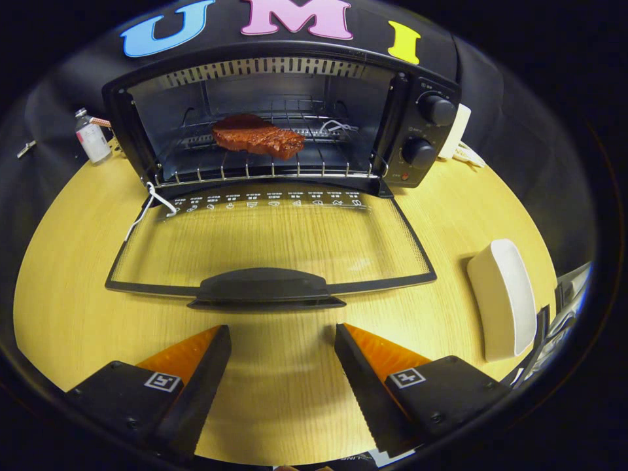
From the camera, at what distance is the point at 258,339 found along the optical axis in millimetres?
145

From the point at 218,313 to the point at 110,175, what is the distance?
1.277 feet

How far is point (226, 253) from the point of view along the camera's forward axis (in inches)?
7.40

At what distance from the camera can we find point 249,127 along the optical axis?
17.9 cm

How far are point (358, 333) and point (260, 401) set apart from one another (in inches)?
3.86

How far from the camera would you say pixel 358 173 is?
21.6 centimetres

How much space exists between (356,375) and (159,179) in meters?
0.261

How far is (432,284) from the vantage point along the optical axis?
197 mm

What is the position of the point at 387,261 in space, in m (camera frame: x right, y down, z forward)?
(0.074, 0.029, 0.204)

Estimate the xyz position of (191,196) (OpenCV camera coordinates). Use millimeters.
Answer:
(-140, -54, 217)

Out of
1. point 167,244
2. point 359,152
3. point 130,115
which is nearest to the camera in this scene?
point 130,115

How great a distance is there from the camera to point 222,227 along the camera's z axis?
8.09 inches

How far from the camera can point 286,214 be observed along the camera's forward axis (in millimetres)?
223

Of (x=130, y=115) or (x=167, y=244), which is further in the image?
(x=167, y=244)

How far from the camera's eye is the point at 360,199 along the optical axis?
9.75 inches

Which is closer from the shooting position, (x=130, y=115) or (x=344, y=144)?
(x=130, y=115)

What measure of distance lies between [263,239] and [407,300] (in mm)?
154
